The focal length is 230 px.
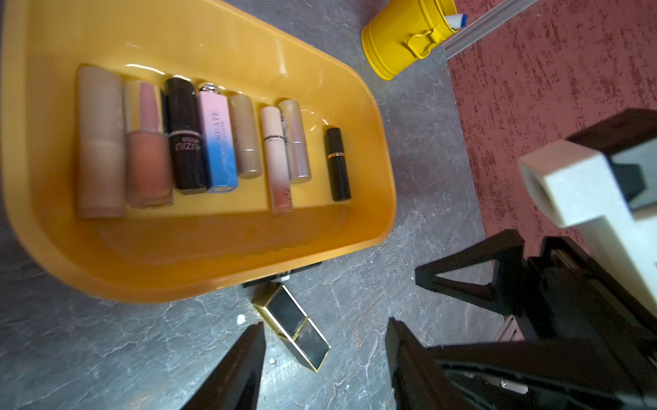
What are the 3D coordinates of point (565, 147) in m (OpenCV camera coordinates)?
(0.111, -0.025, 0.107)

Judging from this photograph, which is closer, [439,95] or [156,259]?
[156,259]

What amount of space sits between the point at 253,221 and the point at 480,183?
699 millimetres

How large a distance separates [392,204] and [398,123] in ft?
0.751

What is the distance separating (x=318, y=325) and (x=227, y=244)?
0.385 feet

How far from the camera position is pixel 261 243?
7.82 inches

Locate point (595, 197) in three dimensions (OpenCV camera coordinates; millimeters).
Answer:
(111, -2, 94)

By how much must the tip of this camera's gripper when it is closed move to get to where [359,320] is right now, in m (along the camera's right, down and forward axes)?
(0.038, 0.075, 0.169)

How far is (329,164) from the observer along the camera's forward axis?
26.8cm

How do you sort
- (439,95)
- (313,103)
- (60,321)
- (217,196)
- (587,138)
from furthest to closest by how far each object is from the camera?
(439,95) > (313,103) > (217,196) > (60,321) > (587,138)

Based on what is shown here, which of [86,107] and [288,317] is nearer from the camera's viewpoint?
[86,107]

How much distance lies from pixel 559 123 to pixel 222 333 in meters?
0.783

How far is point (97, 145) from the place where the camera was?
0.428ft

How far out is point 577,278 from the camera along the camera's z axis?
0.435 feet

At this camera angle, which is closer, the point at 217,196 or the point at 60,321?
the point at 60,321

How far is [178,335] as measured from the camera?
0.155 m

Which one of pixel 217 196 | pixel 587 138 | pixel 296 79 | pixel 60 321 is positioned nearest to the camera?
pixel 587 138

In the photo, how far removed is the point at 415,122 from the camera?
0.459 meters

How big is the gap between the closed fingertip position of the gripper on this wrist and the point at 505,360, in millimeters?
89

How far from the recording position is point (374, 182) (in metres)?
0.257

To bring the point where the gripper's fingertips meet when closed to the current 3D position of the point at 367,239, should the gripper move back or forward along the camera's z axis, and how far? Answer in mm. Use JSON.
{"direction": "forward", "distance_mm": 107}

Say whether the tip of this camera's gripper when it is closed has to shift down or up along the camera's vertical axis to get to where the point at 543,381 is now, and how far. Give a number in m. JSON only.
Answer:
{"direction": "down", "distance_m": 0.022}

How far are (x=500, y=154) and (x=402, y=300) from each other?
54.7cm

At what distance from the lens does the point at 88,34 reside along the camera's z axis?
126 mm

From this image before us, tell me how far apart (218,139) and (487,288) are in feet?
0.804

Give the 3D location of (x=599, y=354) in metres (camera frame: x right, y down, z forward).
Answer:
(0.118, 0.061, 0.099)

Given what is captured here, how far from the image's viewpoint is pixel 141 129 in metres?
0.145
